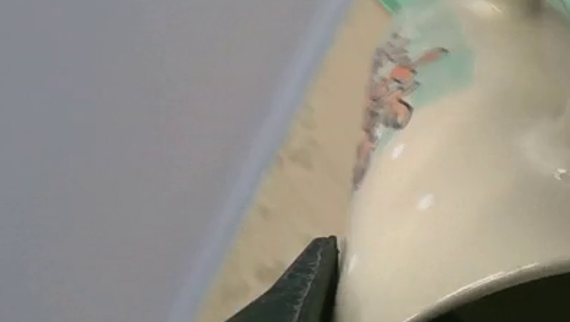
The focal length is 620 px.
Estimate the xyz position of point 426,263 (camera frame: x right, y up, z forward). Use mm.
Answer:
(20, -14, 84)

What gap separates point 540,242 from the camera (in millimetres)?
74

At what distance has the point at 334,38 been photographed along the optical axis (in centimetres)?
68.1

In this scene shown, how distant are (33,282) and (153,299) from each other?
0.13 metres

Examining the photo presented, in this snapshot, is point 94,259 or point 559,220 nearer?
point 559,220

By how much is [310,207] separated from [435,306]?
0.55 meters

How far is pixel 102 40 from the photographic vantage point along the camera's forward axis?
1.918ft

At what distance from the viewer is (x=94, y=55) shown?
585 mm

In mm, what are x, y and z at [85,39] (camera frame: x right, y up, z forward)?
(-170, 107, 576)

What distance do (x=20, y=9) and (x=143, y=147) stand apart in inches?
6.56

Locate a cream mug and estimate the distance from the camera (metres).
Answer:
[524, 217], 0.077 metres

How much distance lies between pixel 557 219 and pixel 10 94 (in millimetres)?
552

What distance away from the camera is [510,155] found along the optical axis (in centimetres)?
8.7

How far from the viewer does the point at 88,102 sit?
0.60 m

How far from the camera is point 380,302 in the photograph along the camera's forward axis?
0.294 ft

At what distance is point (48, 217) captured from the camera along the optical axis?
0.61 m

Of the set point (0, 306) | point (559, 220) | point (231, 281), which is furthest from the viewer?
point (231, 281)

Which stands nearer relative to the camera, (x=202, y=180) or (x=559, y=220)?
(x=559, y=220)
